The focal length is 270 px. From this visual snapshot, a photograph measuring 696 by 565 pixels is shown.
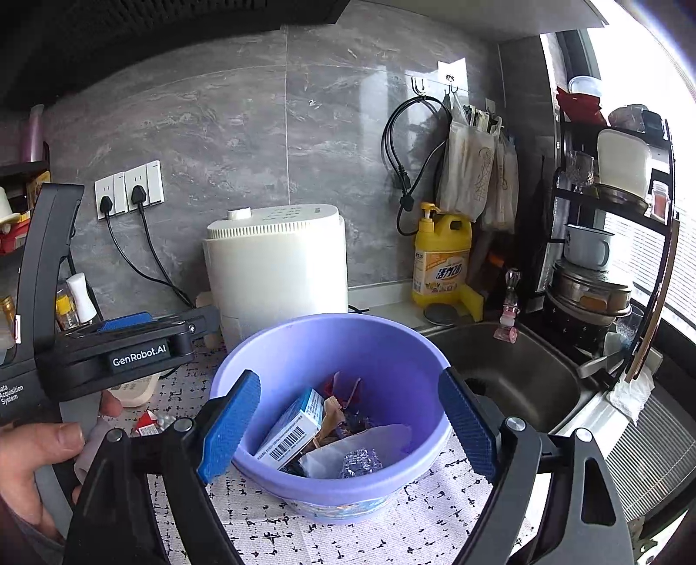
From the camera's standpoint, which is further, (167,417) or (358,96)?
(358,96)

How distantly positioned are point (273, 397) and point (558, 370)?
537 millimetres

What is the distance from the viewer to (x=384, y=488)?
0.122 metres

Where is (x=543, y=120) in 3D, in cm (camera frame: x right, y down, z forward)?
(49.7, -45.1, 42.4)

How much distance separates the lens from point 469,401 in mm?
85

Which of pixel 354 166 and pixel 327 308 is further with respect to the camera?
pixel 354 166

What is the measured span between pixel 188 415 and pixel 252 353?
0.227m

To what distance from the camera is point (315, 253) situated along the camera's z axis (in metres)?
0.321

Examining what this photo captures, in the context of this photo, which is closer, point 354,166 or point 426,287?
point 354,166

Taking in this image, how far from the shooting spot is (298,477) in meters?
0.123

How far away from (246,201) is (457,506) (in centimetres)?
59.5

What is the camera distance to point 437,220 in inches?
22.01

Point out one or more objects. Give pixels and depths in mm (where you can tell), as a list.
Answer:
- purple bucket [392,348]: 268 mm
- red wrapper [344,387]: 308 mm
- dish rack [628,208]
- sink [513,374]: 524 mm
- yellow detergent bottle [442,257]: 569 mm

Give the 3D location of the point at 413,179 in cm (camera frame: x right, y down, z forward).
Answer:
(14.9, -26.9, 55.0)

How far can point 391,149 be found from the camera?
1.654 feet

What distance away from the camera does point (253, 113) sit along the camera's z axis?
1.322 ft

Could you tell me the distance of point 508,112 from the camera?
1.694 ft
